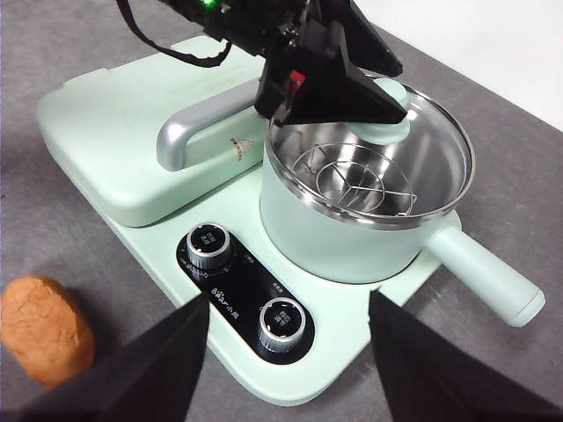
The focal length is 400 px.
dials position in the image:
208,245
